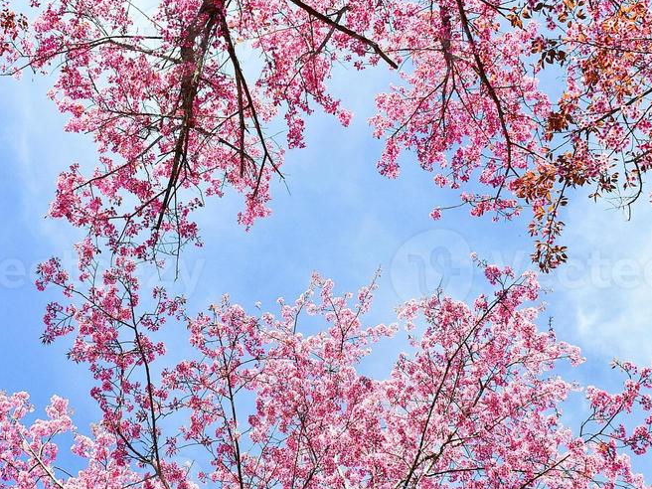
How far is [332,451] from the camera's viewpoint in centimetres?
1141

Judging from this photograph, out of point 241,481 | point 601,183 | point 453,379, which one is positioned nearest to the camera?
point 601,183

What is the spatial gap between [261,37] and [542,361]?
266 inches

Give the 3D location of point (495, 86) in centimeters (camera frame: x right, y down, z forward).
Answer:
(233, -218, 1124)

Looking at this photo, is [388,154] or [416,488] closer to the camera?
[416,488]

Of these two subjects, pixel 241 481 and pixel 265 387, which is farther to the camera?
pixel 265 387

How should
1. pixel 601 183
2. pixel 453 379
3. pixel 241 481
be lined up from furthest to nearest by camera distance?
pixel 453 379 → pixel 241 481 → pixel 601 183

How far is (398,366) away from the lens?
12.6 metres

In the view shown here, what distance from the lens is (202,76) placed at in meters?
8.24

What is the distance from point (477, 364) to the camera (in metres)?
11.2

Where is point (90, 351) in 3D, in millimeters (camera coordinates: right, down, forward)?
(-3221, 1462, 10003)

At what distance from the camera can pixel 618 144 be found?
21.1 ft

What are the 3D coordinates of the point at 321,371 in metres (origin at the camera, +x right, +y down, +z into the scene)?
(-0.10, 2.08, 12.32)

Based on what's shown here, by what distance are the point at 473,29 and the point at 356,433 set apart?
5.95 metres

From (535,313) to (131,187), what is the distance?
6706 mm

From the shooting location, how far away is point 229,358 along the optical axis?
36.3ft

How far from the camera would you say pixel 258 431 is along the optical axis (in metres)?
11.6

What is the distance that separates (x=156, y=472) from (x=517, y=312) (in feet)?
19.8

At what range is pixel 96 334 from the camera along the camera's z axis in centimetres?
996

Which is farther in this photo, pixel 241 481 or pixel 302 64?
pixel 302 64

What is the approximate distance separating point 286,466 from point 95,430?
3.01 metres

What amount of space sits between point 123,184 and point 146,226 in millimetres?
1074

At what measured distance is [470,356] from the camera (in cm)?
1139
